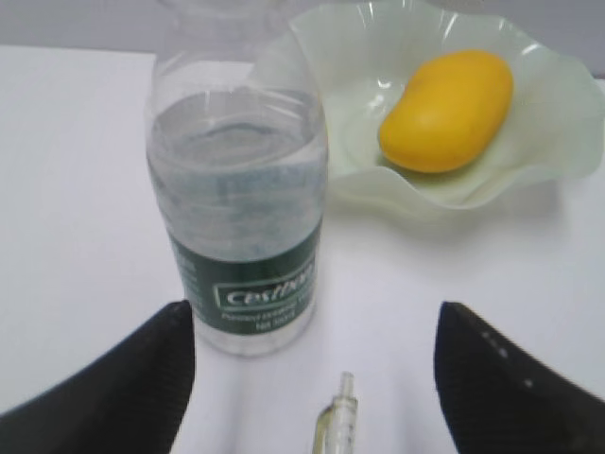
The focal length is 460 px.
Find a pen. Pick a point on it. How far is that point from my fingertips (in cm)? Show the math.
Where the fingertips would meet: at (311, 332), depth: about 12.0 cm
Pen: at (333, 427), depth: about 18.4 cm
Ahead = object depth - fingertip depth = 18.4 - 12.0 = 6.4 cm
Right of the fingertips: about 1.0 cm
Down from the fingertips: about 5.4 cm
Straight-line distance = sqrt(ahead^2 + right^2 + down^2) = sqrt(6.4^2 + 1.0^2 + 5.4^2) = 8.4 cm
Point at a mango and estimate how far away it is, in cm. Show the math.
Position in the image: (445, 112)
Opposite edges: (408, 85), (493, 140)
Apparent span = sqrt((493 - 408)^2 + (140 - 85)^2) = 101 px
True span: about 6.2 cm
Distance = focal length * true span / apparent span = 460 * 6.2 / 101 = 28.2 cm
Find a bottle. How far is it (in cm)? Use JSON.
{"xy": [235, 208], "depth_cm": 13.7}
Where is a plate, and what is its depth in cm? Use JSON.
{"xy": [559, 131], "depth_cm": 27.6}
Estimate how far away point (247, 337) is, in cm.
18.8
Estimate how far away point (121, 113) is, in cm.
32.7
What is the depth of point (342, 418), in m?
0.187
